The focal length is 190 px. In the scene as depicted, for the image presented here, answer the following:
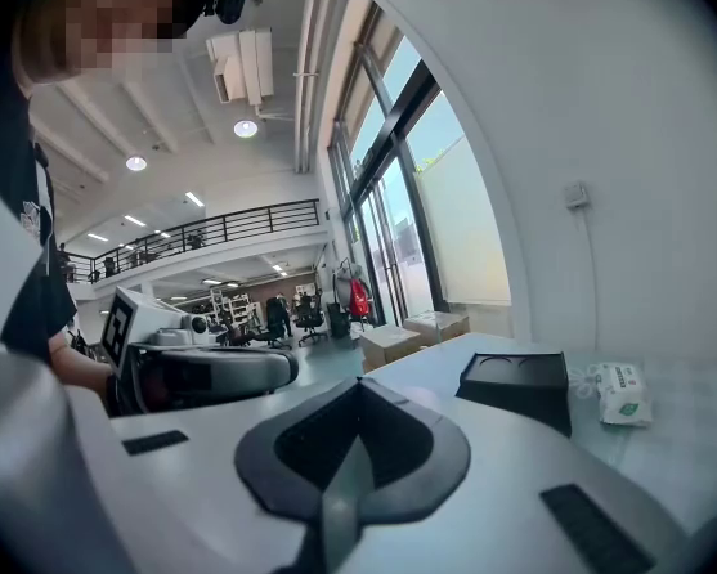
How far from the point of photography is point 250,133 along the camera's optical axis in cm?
339.6

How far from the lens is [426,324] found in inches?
53.28

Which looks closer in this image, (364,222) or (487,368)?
(487,368)

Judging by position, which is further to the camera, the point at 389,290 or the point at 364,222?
the point at 364,222

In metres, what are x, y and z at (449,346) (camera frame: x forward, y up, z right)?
(0.795, -0.267, 0.405)

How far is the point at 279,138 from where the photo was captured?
442.4 cm

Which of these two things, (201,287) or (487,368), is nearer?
(487,368)

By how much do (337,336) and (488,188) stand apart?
3814mm

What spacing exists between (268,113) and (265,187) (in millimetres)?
1840

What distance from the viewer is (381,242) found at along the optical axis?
278.7cm

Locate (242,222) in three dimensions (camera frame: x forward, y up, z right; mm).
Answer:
(4512, 1686, -3022)

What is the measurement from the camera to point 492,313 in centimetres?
144.0

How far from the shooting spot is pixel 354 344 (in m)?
3.497

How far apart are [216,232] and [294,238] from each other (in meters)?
2.096

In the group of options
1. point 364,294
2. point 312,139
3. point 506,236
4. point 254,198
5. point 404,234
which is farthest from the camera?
point 254,198

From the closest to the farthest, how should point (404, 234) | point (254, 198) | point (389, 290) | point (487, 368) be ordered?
point (487, 368), point (404, 234), point (389, 290), point (254, 198)

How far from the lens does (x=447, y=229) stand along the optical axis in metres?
1.581

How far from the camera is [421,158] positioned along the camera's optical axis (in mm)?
1629

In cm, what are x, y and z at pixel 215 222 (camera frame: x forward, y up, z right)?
(430.5, 169.1, -374.4)

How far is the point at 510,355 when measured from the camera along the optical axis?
0.439 meters

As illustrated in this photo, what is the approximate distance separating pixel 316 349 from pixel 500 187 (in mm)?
3719

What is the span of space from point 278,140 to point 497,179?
5893mm

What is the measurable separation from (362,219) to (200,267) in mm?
4237
